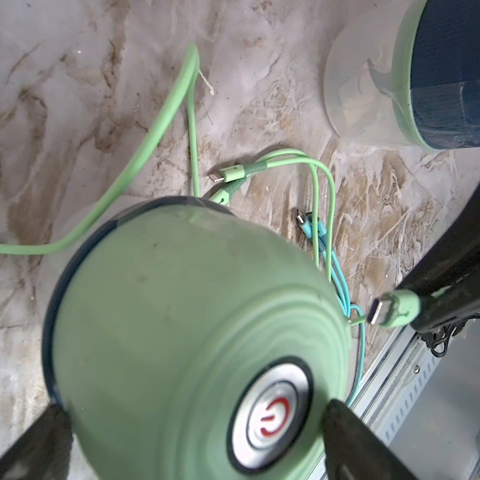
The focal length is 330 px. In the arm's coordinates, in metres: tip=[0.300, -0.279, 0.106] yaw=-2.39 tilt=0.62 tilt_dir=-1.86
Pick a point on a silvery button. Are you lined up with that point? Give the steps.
Silvery button: pixel (269, 417)
Where the gripper would land if lowered straight down: (196, 418)
Offset right in the picture ≈ 0.007 m
Offset up in the picture ≈ 0.013 m
Picture right, in the arm's axes = (cos(yaw), sin(yaw)) = (cos(-2.39), sin(-2.39)) = (-0.731, -0.683)
Picture up, in the arm's axes = (-sin(yaw), cos(yaw)) = (0.683, -0.731)
Move = offset right * picture right + offset up * picture up = 0.007 * (-0.731, -0.683) + 0.013 * (0.683, -0.731) = (0.004, -0.014) m
Target = tip + move = (0.300, -0.279) + (0.004, -0.014) = (0.304, -0.293) m
Length of the move = sqrt(0.004^2 + (-0.014)^2) = 0.015 m
Lined up (within 0.02 m)? 0.015 < 0.02, so yes
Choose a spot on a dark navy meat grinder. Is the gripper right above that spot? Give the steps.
Dark navy meat grinder: pixel (456, 61)
Where the gripper would land if lowered straight down: (196, 418)
Offset right in the picture ≈ 0.152 m
Offset up in the picture ≈ 0.115 m
Picture right, in the arm's axes = (cos(yaw), sin(yaw)) = (cos(-2.39), sin(-2.39)) = (-0.731, -0.683)
Picture up, in the arm's axes = (-sin(yaw), cos(yaw)) = (0.683, -0.731)
Move = offset right * picture right + offset up * picture up = 0.152 * (-0.731, -0.683) + 0.115 * (0.683, -0.731) = (-0.033, -0.188) m
Target = tip + move = (0.300, -0.279) + (-0.033, -0.188) = (0.267, -0.467) m
Length of the move = sqrt((-0.033)^2 + (-0.188)^2) = 0.191 m
Lined up (within 0.02 m)? 0.191 >= 0.02, so no
